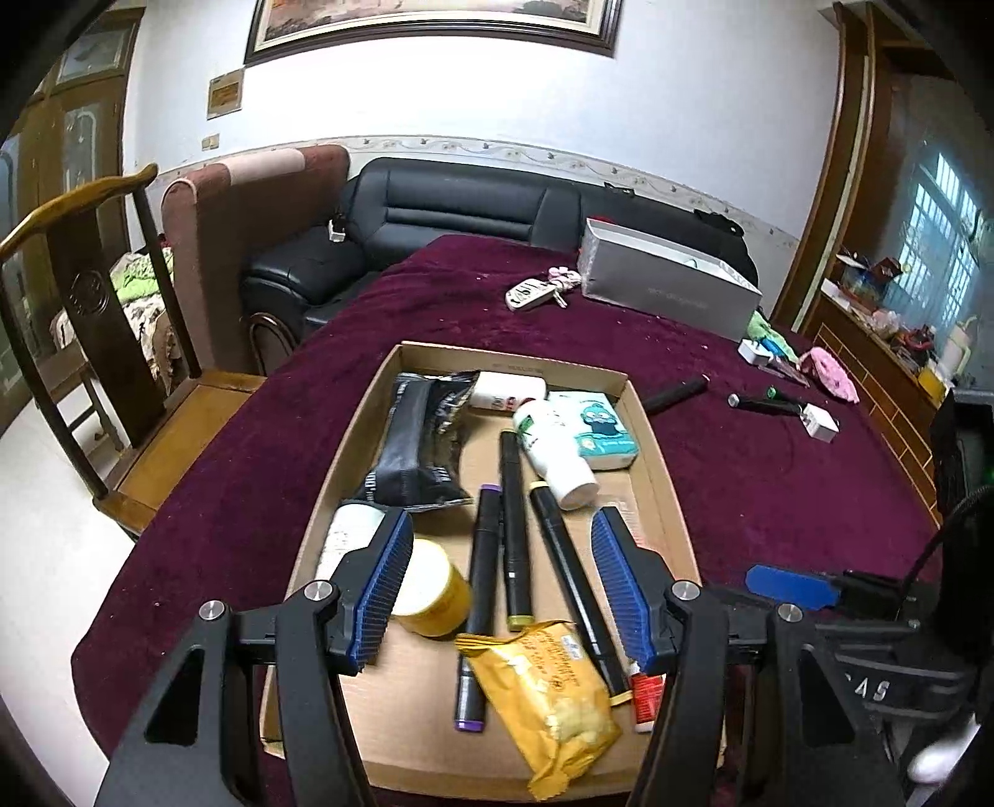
Q: With y measured downward from the top of the image, whose center has the lower y number, the yellow snack packet at <540, 679> or the white bottle at <547, 438>?
Options: the white bottle | the yellow snack packet
A: the white bottle
Q: To bring the camera into contact with one of the black pouch or the yellow snack packet at <540, 679>, which needs less travel?
Options: the black pouch | the yellow snack packet
A: the yellow snack packet
Q: Reading the photo as a north-up map, which of the black pouch or the yellow snack packet at <540, 679> would you reach first when walking in from its southern edge?
Options: the black pouch | the yellow snack packet
A: the yellow snack packet
Q: Assuming the yellow snack packet at <540, 679> and the black pouch were identical in real size, which would cover fewer pixels, the yellow snack packet at <540, 679> or the black pouch?
Options: the yellow snack packet | the black pouch
A: the black pouch
